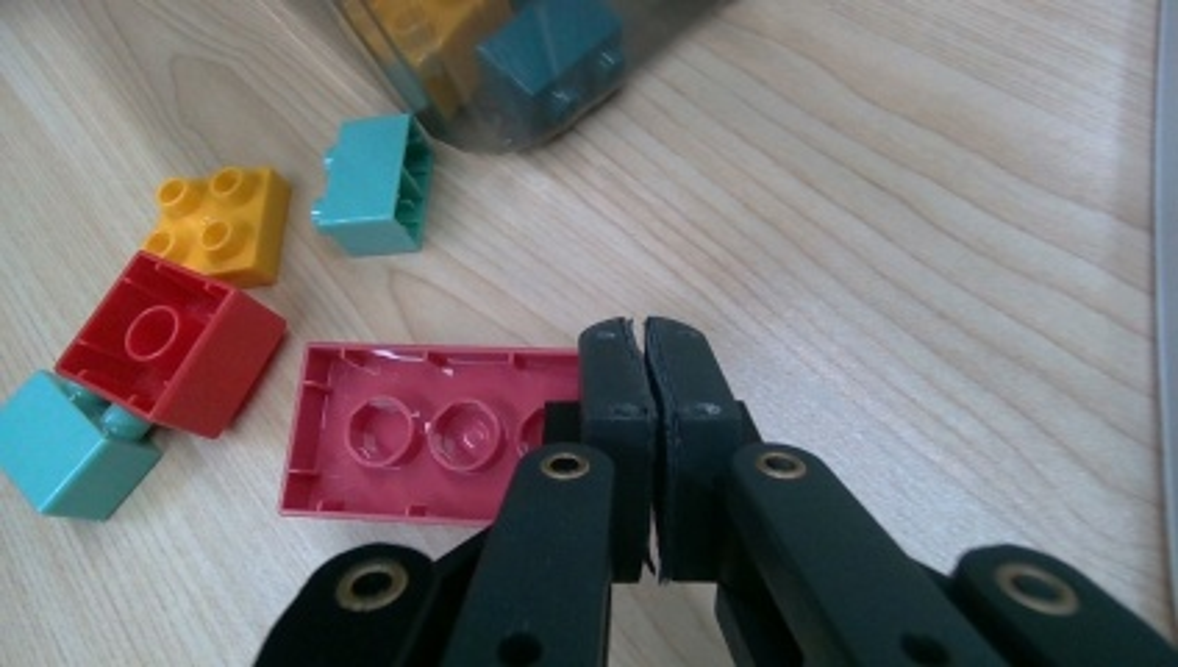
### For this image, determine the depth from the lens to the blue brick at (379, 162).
That's 145 mm.

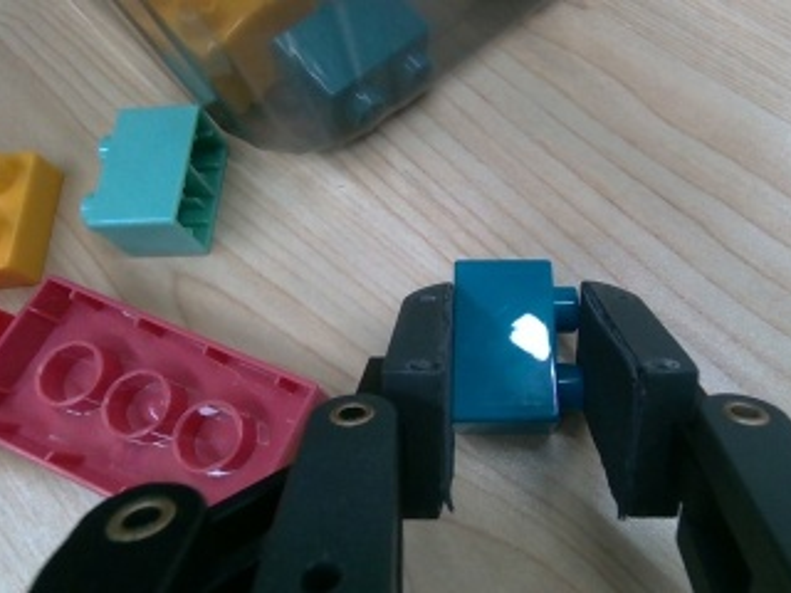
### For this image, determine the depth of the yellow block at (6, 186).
That's 123 mm.

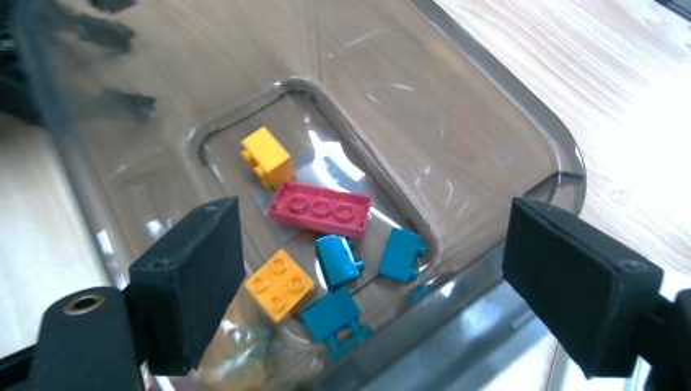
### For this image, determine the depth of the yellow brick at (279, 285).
That's 212 mm.

